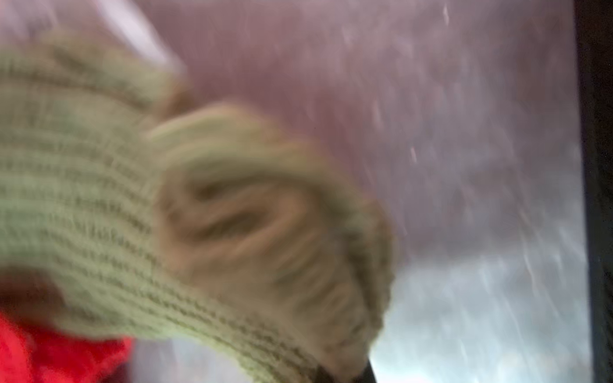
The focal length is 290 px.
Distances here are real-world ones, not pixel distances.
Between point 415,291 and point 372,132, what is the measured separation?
70mm

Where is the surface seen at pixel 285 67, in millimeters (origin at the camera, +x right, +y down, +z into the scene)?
(-9, -56, 146)

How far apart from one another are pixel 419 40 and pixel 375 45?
0.02m

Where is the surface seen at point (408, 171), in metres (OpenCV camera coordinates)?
(0.047, -0.008, 0.129)

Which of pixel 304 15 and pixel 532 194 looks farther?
pixel 304 15

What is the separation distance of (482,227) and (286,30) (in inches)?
4.94

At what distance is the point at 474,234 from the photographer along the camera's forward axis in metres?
0.12

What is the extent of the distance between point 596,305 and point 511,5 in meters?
0.12

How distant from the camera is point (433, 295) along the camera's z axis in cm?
12.5

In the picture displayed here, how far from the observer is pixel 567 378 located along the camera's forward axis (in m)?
0.11

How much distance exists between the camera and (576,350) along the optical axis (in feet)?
0.36

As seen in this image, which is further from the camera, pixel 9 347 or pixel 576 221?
pixel 9 347

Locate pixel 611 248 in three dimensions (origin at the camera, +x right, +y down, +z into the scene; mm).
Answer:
(115, 20, 97)

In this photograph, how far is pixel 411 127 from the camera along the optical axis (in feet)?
0.42

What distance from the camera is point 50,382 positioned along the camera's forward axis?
0.14 m

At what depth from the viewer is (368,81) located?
135mm

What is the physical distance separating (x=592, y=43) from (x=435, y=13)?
0.204 feet

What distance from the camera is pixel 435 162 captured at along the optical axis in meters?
0.13

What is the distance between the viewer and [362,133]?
135 millimetres

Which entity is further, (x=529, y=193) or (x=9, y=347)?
(x=9, y=347)

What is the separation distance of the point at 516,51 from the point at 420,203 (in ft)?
0.24
